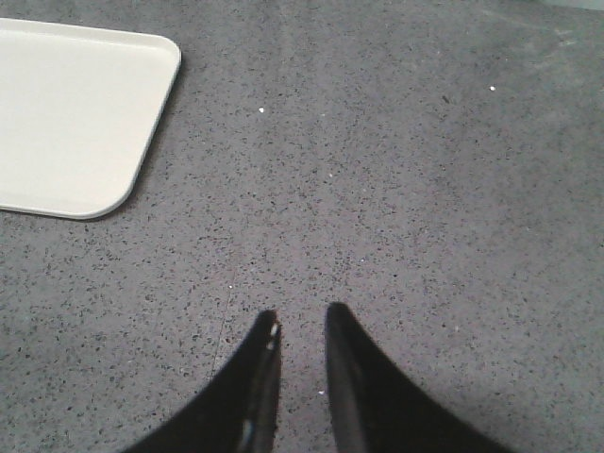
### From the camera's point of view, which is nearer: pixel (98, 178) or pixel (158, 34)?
Pixel (98, 178)

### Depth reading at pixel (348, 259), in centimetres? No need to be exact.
35 centimetres

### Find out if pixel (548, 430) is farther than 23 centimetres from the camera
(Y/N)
Y

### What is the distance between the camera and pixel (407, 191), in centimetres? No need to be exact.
39 centimetres

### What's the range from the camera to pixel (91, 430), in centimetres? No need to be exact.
28 centimetres

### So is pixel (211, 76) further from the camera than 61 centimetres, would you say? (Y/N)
N

